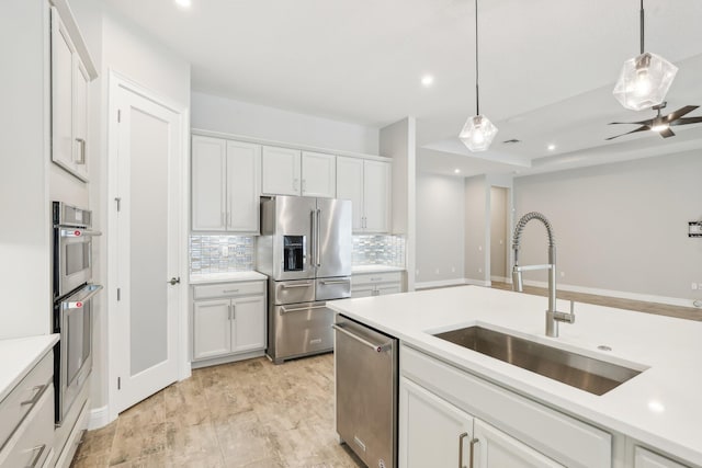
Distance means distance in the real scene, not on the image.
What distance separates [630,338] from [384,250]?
3.75 meters

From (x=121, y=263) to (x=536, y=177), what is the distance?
867 centimetres

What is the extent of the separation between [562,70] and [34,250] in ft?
13.8

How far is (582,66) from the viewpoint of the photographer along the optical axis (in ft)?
10.3

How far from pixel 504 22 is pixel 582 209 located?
20.6 ft

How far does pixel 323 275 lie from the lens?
3770 mm

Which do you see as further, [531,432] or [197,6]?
[197,6]

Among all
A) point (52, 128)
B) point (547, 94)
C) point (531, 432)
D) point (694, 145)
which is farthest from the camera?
point (694, 145)

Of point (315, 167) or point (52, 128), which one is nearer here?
point (52, 128)

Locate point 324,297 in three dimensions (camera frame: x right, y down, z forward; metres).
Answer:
(-0.31, 0.72, 3.78)

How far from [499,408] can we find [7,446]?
1555 millimetres

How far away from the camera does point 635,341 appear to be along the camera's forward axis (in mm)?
1317

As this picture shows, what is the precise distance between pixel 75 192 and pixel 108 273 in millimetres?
677

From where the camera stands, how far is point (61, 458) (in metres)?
1.63

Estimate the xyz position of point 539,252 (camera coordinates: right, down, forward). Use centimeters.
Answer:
(452, 45, 796)

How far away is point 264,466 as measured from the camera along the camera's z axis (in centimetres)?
196

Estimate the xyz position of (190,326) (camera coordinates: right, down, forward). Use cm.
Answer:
(-156, 90, 323)

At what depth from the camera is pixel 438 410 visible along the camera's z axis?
1349mm

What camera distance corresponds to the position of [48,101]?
1488 mm

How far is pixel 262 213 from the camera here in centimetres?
378

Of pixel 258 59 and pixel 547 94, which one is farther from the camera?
pixel 547 94

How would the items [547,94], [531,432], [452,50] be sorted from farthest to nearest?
[547,94] → [452,50] → [531,432]

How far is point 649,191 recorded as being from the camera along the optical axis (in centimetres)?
638
